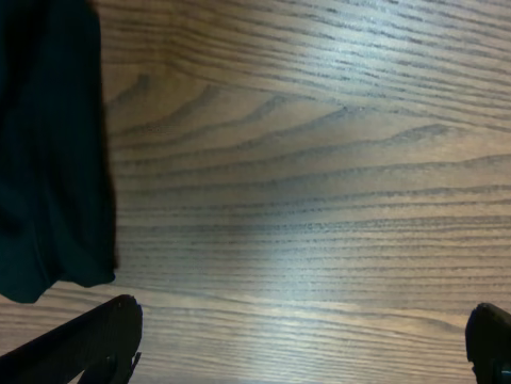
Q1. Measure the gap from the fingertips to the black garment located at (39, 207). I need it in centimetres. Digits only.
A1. 13.2

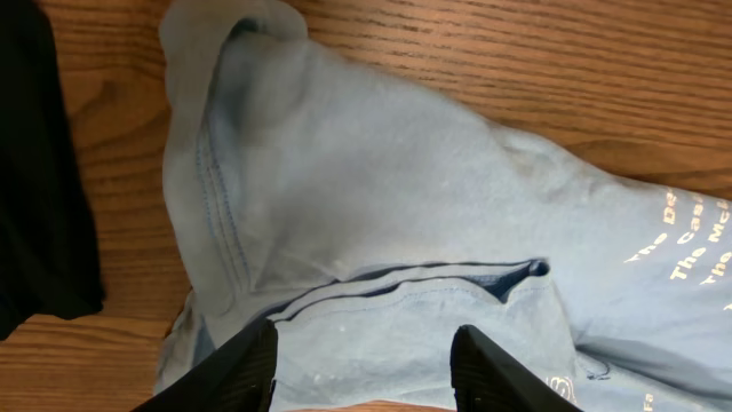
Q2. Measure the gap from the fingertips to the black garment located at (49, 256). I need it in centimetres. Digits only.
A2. 14.7

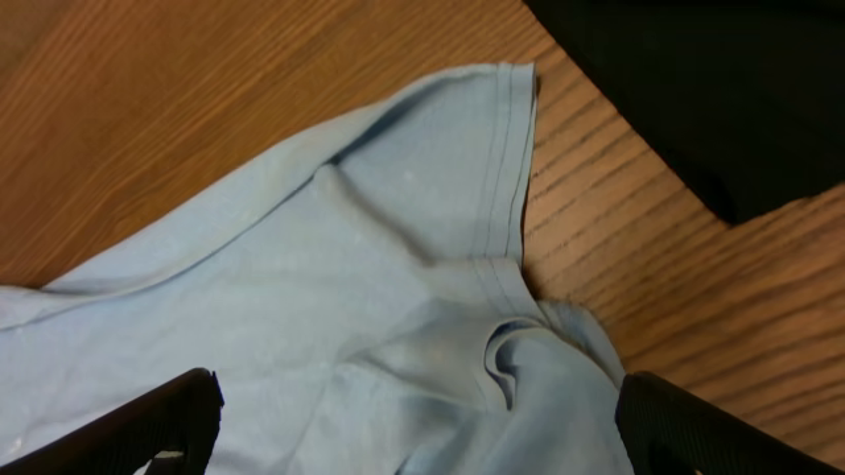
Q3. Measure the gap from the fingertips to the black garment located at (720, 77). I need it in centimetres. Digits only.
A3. 16.5

